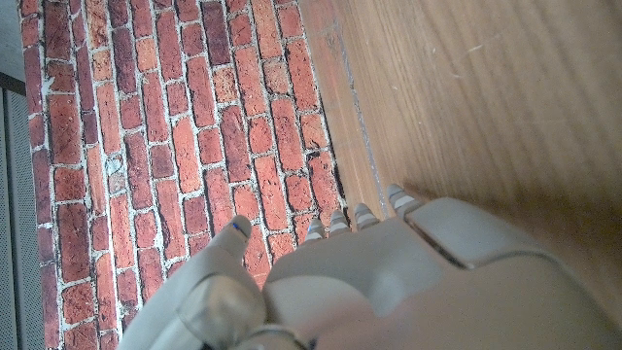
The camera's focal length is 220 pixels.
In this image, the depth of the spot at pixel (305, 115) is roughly 566 millimeters.
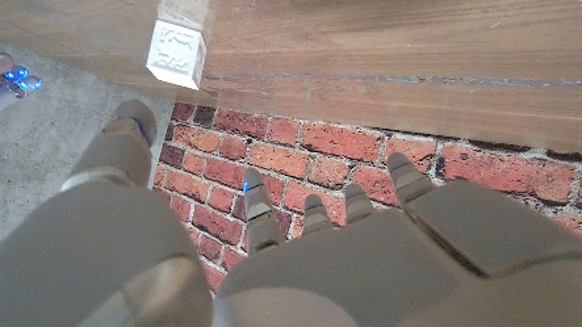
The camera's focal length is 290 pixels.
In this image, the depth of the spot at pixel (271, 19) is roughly 271 millimeters.
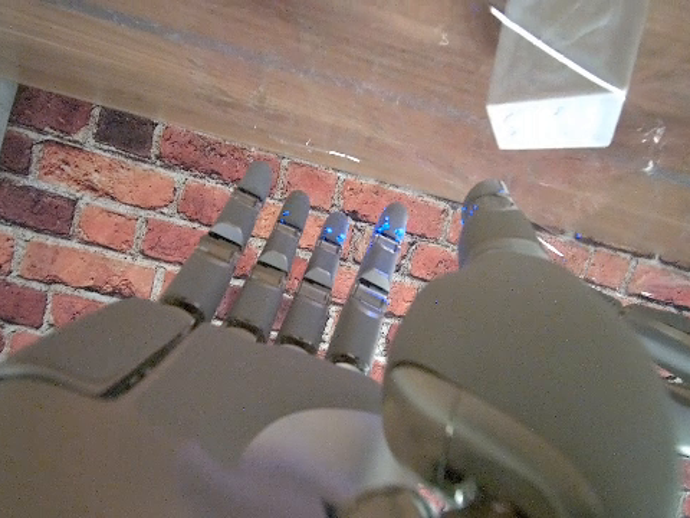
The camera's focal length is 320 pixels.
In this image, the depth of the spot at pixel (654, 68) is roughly 200 millimeters.
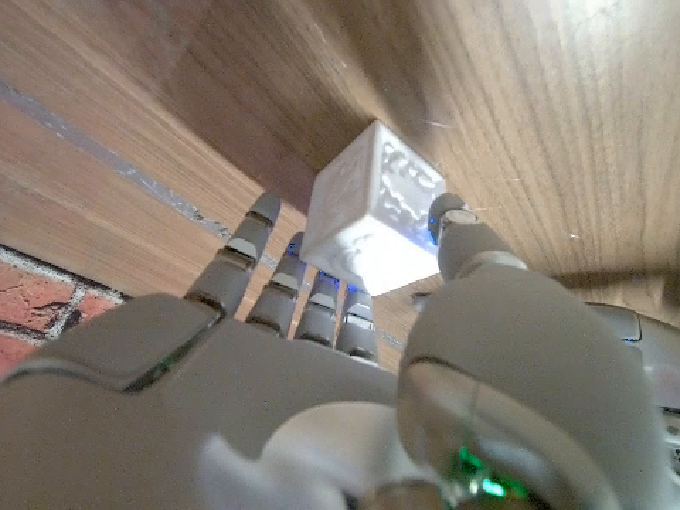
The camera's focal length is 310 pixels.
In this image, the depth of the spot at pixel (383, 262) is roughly 142 millimeters.
